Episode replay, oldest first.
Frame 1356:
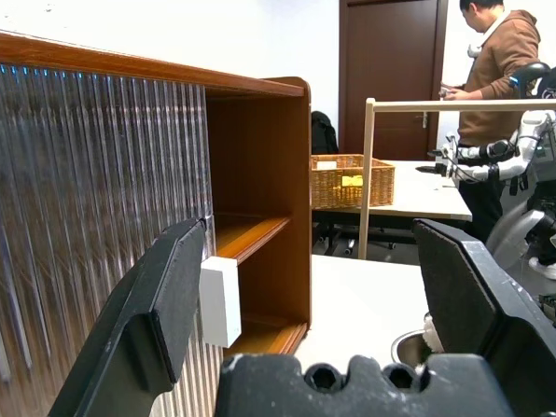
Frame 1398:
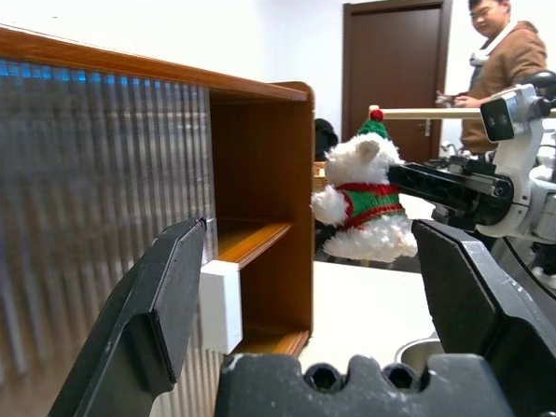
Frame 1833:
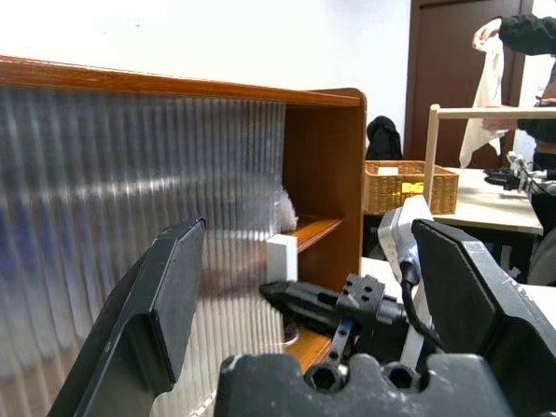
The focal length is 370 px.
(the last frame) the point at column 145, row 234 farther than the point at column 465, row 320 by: 163 mm
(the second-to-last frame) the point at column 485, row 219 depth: 299 mm
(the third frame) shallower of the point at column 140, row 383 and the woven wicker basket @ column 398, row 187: The point at column 140, row 383
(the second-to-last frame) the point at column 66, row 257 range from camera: 203 mm
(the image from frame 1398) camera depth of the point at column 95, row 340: 65 mm
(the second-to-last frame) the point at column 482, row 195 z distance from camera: 291 mm
